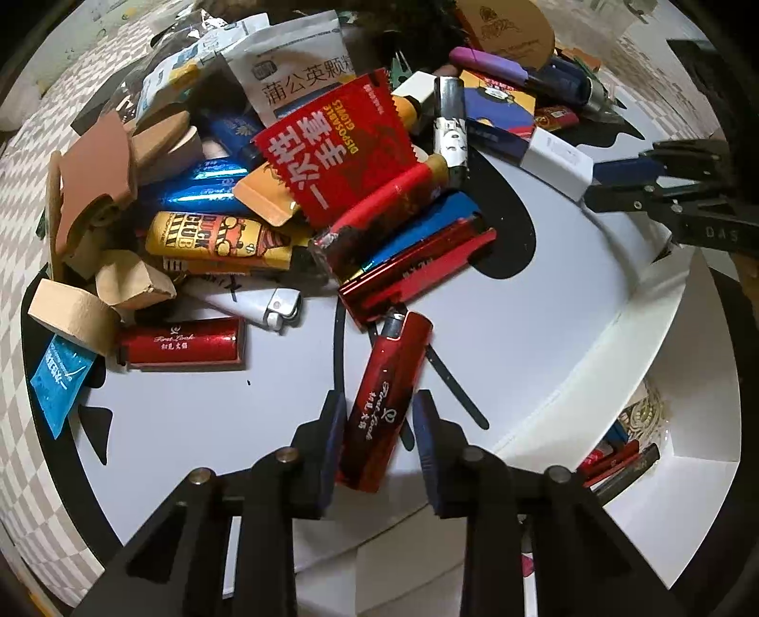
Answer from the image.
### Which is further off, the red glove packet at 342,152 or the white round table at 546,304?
Farther: the white round table

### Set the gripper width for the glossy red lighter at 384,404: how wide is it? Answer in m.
The glossy red lighter at 384,404: about 0.023 m.

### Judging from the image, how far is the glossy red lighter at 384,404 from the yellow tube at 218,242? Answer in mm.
Close to 96 mm.

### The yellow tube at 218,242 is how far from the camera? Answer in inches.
About 4.1 in.

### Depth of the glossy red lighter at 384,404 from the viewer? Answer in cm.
11.7 cm.

